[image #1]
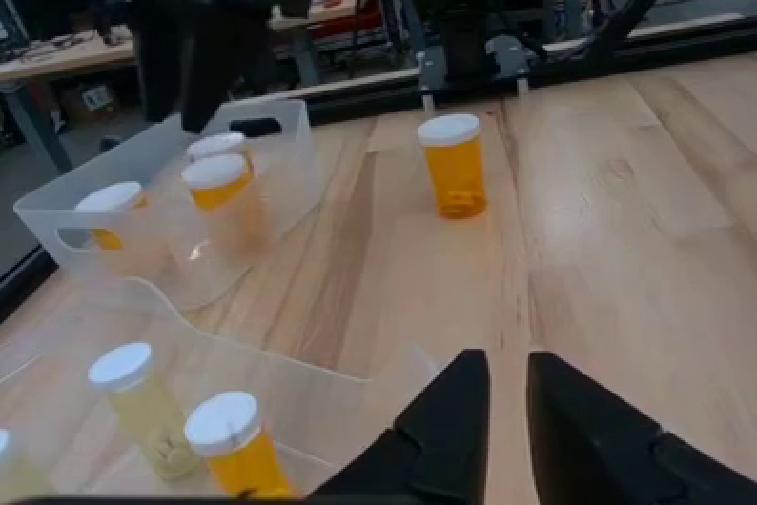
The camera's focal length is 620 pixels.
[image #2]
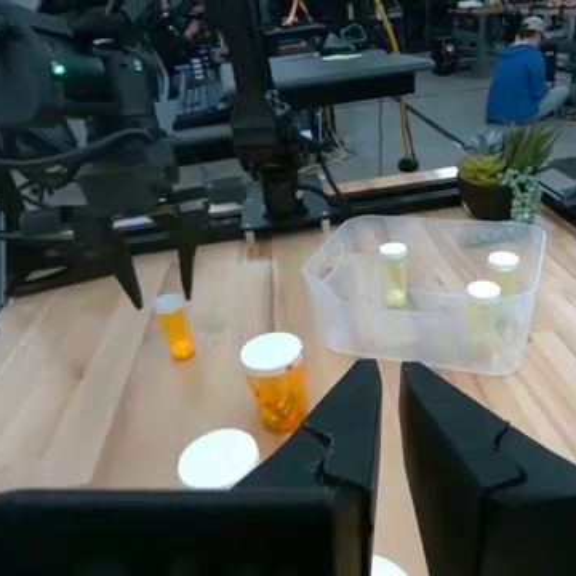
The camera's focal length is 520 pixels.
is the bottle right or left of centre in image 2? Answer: Right.
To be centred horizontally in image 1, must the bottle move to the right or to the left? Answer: Right.
